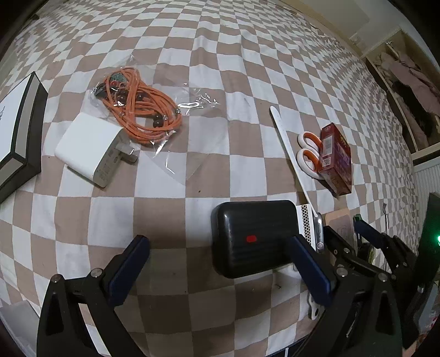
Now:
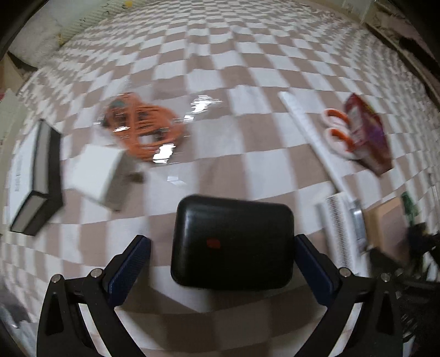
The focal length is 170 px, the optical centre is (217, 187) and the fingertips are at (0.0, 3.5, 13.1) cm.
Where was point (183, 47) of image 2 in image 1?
[193, 38]
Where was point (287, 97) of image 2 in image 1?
[275, 113]
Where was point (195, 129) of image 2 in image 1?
[189, 123]
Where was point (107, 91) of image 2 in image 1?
[107, 59]
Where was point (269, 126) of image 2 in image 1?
[255, 136]
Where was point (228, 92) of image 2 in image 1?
[226, 96]
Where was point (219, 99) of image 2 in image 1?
[216, 100]
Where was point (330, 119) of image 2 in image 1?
[306, 141]
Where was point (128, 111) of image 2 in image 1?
[128, 87]
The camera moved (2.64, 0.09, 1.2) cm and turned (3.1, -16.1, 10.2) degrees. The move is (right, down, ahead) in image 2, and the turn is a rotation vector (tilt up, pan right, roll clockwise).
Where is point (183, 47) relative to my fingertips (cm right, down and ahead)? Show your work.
In image 1: (193, 38)
Lens distortion: too large to triangulate
Depth ≈ 17.9 cm
Right of the camera ≈ -4.9 cm
Down from the camera ≈ -20.3 cm
From the fingertips = (right, down, depth) − fingertips = (-4.9, -20.3, 17.9) − (0.0, 3.5, 13.1) = (-4.9, -23.8, 4.8) cm
Between the fingers? no
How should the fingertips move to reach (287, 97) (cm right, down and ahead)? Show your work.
In image 1: (275, 113)
Lens distortion: too large to triangulate
Depth ≈ 14.6 cm
Right of the camera ≈ 7.2 cm
Down from the camera ≈ -9.3 cm
From the fingertips = (right, down, depth) − fingertips = (7.2, -9.3, 14.6) − (0.0, 3.5, 13.1) = (7.2, -12.8, 1.5) cm
Between the fingers? no
